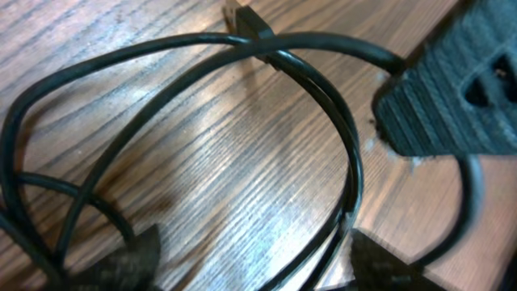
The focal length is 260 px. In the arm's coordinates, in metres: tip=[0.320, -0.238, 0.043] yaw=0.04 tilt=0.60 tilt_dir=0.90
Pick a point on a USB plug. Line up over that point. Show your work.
USB plug: at (245, 19)
Spot straight below the gripper: (217, 205)
Offset right in the picture ≈ 0.007 m
Offset up in the picture ≈ 0.094 m
Picture right, in the arm's axes = (cos(yaw), sin(yaw)) = (cos(0.04), sin(0.04)) = (0.999, 0.040)
Picture up, in the arm's axes = (-sin(yaw), cos(yaw)) = (-0.040, 0.999)
Move = offset right × picture right + offset up × picture up = 0.007 × (0.999, 0.040) + 0.094 × (-0.040, 0.999) = (0.003, 0.094) m
Goal = tip + move = (0.320, -0.238) + (0.003, 0.094) = (0.323, -0.144) m
Distance to move = √(0.003² + 0.094²) = 0.094 m
Lined up already (within 0.02 m)? 0.094 ≥ 0.02, so no
